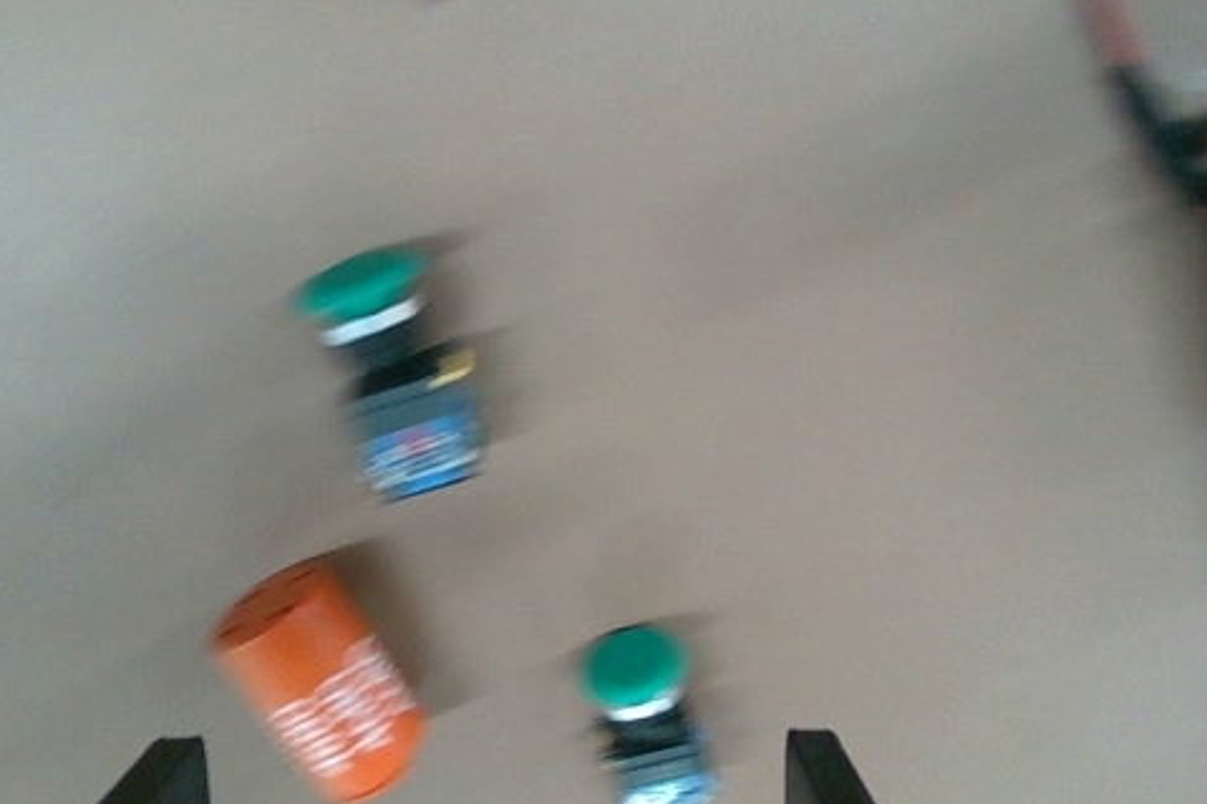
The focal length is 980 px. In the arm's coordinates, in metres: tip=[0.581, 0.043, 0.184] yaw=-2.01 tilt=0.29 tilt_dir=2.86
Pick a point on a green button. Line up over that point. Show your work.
Green button: at (638, 664)
Where the gripper would land: (508, 362)
Gap right in the image ≈ 0.045 m
Gap up in the image ≈ -0.114 m
Image right, in the arm's axes = (cos(yaw), sin(yaw)) = (cos(-2.01), sin(-2.01)) = (-0.425, -0.905)
Image up, in the arm's axes = (-sin(yaw), cos(yaw)) = (0.905, -0.425)
Move = gap right · image right + gap up · image up = 0.045 · (-0.425, -0.905) + (-0.114) · (0.905, -0.425) = (-0.122, 0.008) m
New position = tip + move = (0.581, 0.043) + (-0.122, 0.008) = (0.459, 0.051) m
Length of the move = √((-0.122)² + 0.008²) = 0.122 m
Already lined up (within 0.02 m)? 0.122 ≥ 0.02, so no
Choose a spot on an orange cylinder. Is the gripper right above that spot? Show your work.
Orange cylinder: at (296, 641)
Where the gripper would land: (508, 362)
Gap right in the image ≈ -0.076 m
Gap up in the image ≈ -0.085 m
Image right, in the arm's axes = (cos(yaw), sin(yaw)) = (cos(-2.01), sin(-2.01)) = (-0.425, -0.905)
Image up, in the arm's axes = (-sin(yaw), cos(yaw)) = (0.905, -0.425)
Move = gap right · image right + gap up · image up = -0.076 · (-0.425, -0.905) + (-0.085) · (0.905, -0.425) = (-0.045, 0.105) m
New position = tip + move = (0.581, 0.043) + (-0.045, 0.105) = (0.536, 0.148) m
Length of the move = √((-0.045)² + 0.105²) = 0.114 m
Lined up (within 0.02 m)? 0.114 ≥ 0.02, so no
